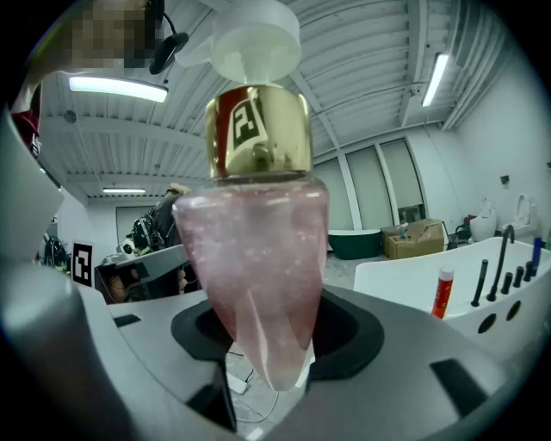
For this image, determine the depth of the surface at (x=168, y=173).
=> From the lens, the surface at (x=168, y=173) is about 299.8 cm away.
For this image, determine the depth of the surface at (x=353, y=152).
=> From the lens, the surface at (x=353, y=152) is about 311.6 cm away.
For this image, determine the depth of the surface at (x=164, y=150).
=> From the lens, the surface at (x=164, y=150) is about 210.7 cm away.
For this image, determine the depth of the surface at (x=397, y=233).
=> From the lens, the surface at (x=397, y=233) is about 193.7 cm away.
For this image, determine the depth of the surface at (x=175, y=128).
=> From the lens, the surface at (x=175, y=128) is about 168.2 cm away.
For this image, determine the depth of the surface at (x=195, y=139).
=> From the lens, the surface at (x=195, y=139) is about 207.2 cm away.
